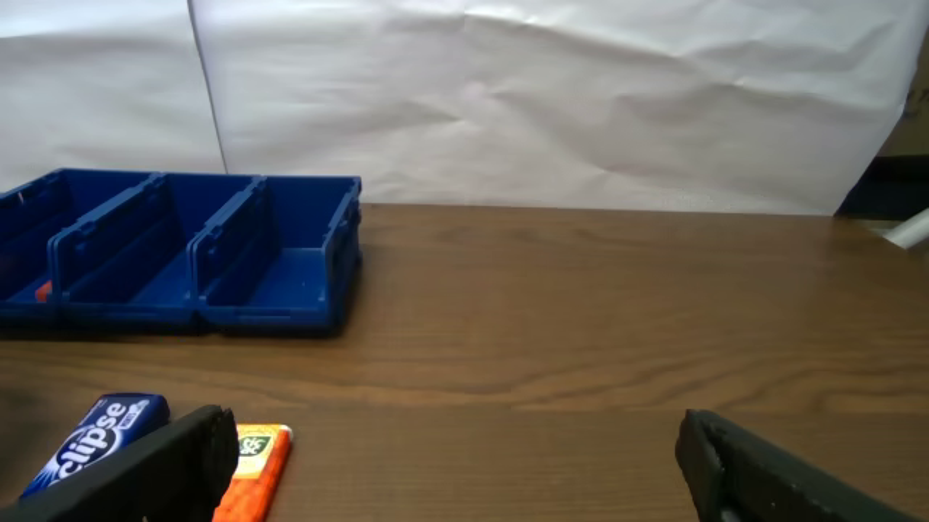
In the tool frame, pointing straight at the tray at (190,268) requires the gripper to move down.
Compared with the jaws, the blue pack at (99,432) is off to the left.
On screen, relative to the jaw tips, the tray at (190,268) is higher.
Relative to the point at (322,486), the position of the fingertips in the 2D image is higher.
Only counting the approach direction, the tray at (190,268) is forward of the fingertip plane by 22.3 centimetres.
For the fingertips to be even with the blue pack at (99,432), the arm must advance 10.9 centimetres.
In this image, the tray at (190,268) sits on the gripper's left.
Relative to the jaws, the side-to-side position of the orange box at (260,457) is 11.4 centimetres left.
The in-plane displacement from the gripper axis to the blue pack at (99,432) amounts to 20.3 centimetres left and 13.1 centimetres down.
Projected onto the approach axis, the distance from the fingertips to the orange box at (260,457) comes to 10.5 centimetres.
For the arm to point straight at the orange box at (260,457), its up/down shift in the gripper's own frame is 14.4 centimetres down.
